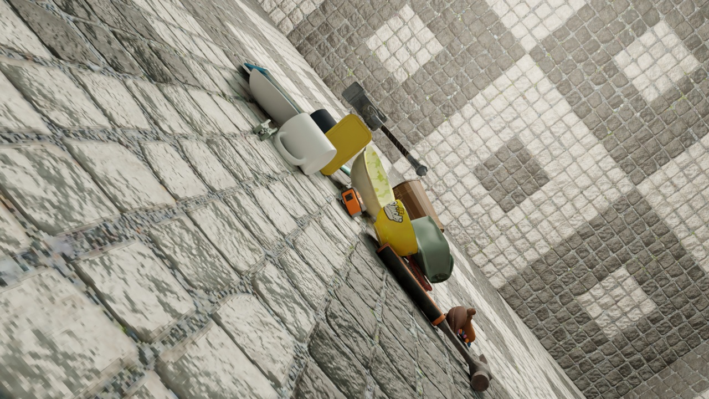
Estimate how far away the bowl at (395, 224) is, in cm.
105.2
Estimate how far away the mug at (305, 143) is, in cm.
93.4
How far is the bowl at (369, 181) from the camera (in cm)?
120.5
